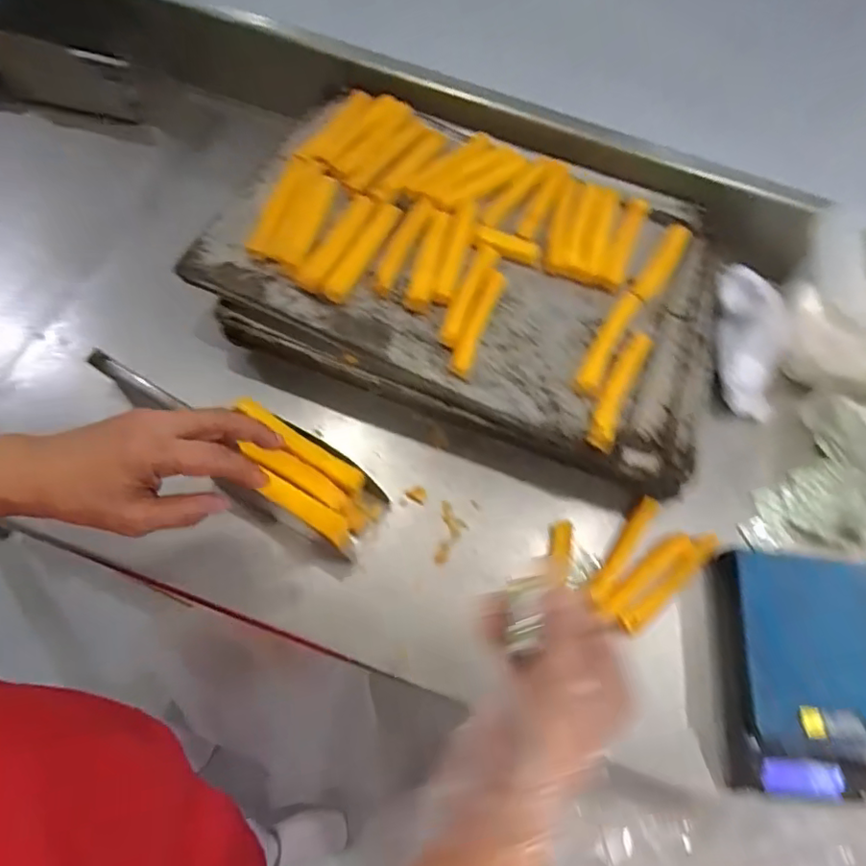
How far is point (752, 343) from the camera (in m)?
0.603
